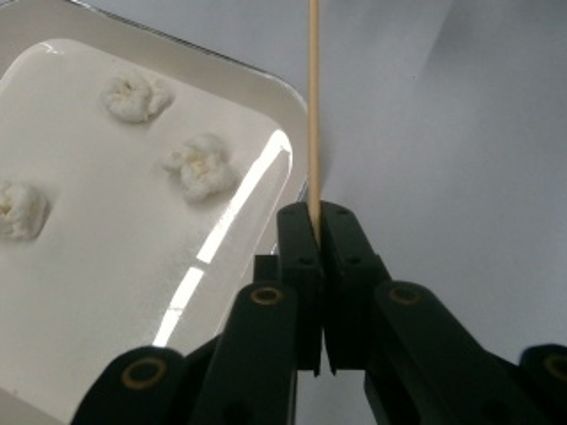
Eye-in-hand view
Prompt: Quick one: the spot at (271, 30) nearer the lens than the spot at (135, 266)?
(A) No
(B) Yes
Response: A

Prompt: Range to the spot at (18, 406)?
(A) 7.6 centimetres
(B) 12.8 centimetres
Response: B

Prompt: What's the camera depth reading for the spot at (93, 215)?
(A) 4.5 centimetres
(B) 14.7 centimetres
(C) 8.1 centimetres
Response: B

